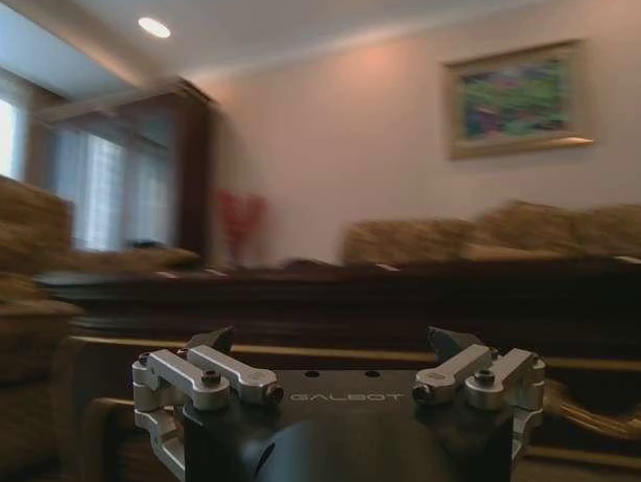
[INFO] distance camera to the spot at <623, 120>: 234 centimeters
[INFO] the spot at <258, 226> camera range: 308 centimeters
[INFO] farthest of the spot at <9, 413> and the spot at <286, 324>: The spot at <9, 413>
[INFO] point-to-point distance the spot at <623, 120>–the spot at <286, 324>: 265 centimeters
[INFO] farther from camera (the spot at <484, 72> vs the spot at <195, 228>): The spot at <195, 228>
